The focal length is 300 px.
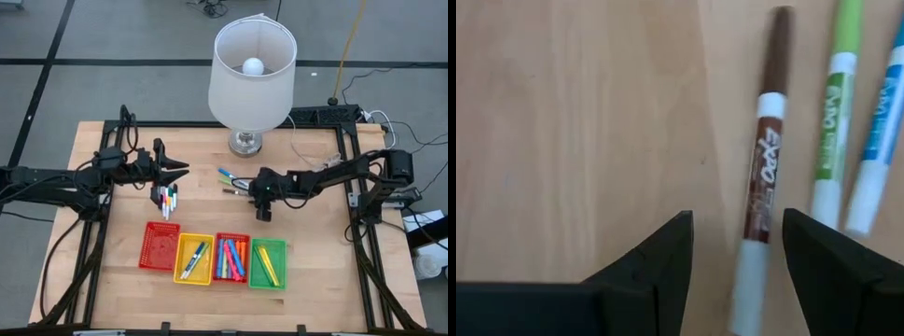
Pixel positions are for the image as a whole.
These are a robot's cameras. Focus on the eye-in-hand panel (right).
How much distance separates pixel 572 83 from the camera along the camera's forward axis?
5.39 inches

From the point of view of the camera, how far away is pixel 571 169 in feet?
0.41

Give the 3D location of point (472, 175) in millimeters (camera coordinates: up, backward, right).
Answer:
(-3, -124, -80)

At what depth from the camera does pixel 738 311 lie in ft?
0.34

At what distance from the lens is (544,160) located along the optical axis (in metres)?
0.12

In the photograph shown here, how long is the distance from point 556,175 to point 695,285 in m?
0.07

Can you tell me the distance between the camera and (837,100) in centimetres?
12.4

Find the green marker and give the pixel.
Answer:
(834, 140)

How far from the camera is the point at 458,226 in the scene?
118mm

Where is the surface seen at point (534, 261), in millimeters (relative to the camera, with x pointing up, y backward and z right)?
(-34, -113, -52)

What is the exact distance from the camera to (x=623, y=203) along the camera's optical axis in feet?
0.39

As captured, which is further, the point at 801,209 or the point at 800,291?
the point at 801,209

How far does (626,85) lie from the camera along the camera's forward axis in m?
0.14

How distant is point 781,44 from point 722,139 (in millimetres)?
54

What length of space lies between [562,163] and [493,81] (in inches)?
2.02

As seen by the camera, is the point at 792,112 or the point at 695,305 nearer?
the point at 695,305

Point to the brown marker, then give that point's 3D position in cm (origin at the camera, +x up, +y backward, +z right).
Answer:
(761, 195), at (-1.0, -11.2, 3.1)

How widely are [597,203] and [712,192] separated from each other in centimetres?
4.4

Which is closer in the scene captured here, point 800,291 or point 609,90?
point 800,291
